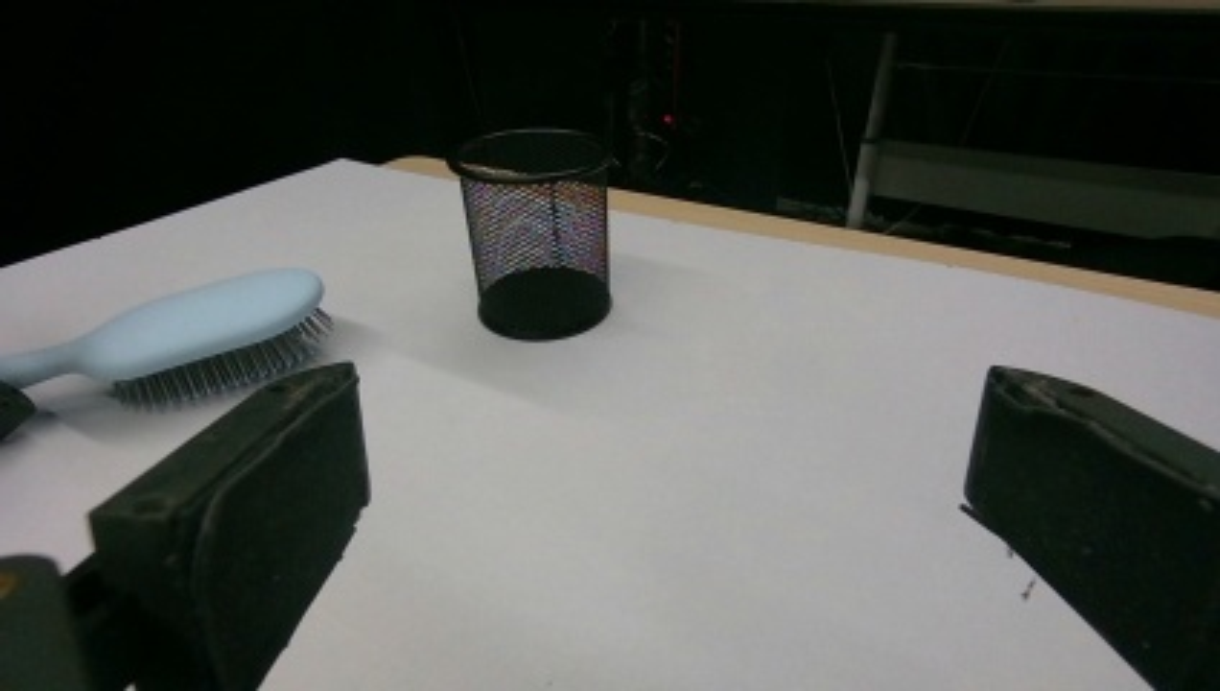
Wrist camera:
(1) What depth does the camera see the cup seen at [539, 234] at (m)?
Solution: Its depth is about 0.325 m.
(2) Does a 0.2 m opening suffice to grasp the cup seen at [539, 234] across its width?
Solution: Yes
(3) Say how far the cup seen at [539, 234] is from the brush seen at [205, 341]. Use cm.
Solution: Around 17.2 cm, point to point.
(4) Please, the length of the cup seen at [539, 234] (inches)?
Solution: I'd put the cup seen at [539, 234] at 4.9 in.
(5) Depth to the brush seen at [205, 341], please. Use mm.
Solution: 305 mm or so.
